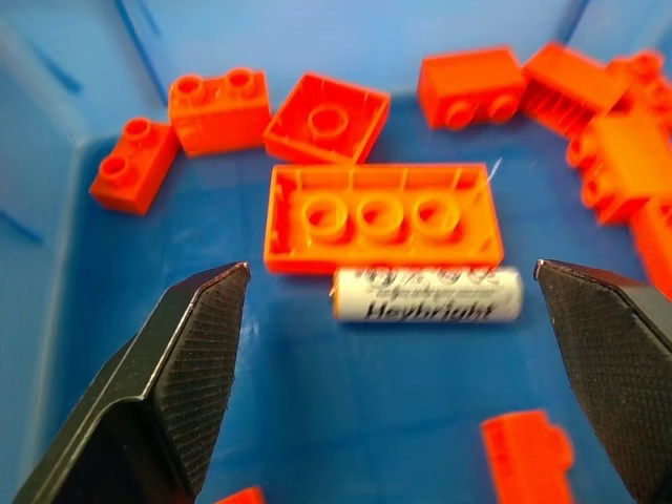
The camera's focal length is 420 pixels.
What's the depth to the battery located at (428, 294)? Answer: about 11.1 cm
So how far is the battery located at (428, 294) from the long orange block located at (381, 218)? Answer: about 2.7 cm
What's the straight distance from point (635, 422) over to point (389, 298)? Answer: about 5.8 cm
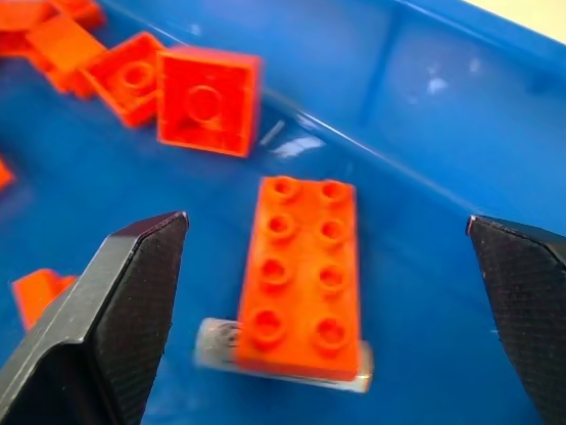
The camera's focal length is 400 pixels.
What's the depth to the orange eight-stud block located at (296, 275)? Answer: about 12.1 cm
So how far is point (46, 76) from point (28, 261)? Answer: about 8.4 cm
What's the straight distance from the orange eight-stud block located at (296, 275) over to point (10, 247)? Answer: about 10.4 cm
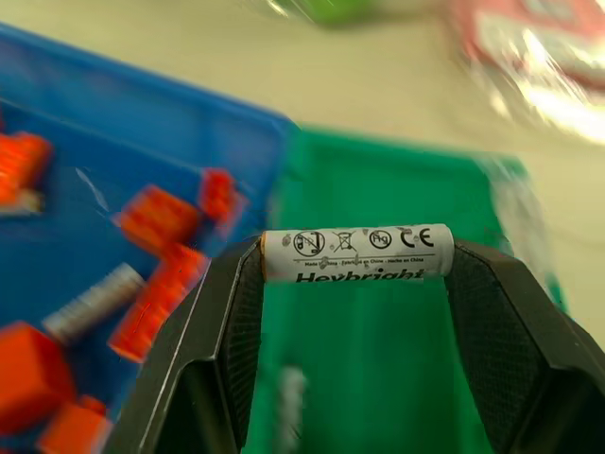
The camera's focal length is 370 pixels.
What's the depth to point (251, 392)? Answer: about 7.3 cm
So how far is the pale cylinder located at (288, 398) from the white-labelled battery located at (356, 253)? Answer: about 9.0 cm
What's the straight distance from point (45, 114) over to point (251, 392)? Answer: about 25.0 cm
